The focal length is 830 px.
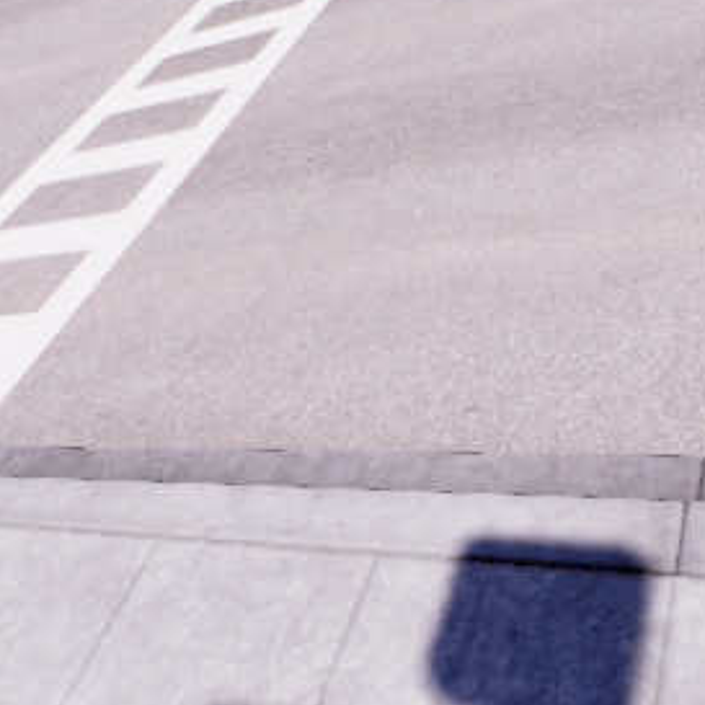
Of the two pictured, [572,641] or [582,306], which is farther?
[582,306]

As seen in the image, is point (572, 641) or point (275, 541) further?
point (275, 541)

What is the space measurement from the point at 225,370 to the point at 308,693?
2.75m

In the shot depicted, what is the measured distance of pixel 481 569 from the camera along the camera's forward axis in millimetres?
3197

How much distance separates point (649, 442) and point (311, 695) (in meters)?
1.85

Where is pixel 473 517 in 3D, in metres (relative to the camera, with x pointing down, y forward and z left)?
(0.71, 3.38, -0.52)

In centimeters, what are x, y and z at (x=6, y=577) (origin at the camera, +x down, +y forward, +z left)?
(120, 445, 177)

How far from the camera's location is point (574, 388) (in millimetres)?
4084

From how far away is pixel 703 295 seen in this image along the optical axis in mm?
4180

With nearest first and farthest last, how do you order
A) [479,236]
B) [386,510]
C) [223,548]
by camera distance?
1. [386,510]
2. [223,548]
3. [479,236]

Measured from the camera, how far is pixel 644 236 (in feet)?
15.6

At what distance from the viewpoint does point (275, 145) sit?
7.91 meters

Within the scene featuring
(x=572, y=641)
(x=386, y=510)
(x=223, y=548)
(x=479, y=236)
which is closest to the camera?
(x=572, y=641)

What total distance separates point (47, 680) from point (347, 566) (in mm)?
1472

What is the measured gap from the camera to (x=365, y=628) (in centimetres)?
323

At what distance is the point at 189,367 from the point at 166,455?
0.90 metres

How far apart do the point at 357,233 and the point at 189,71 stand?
5.47 meters

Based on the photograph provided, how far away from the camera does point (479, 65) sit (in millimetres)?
7410

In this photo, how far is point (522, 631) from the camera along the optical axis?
2913 mm

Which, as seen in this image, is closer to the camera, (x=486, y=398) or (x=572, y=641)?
(x=572, y=641)

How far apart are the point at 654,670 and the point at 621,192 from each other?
11.0 ft

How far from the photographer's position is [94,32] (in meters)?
14.1

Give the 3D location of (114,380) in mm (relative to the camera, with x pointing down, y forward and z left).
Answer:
(238, 6005, 1610)
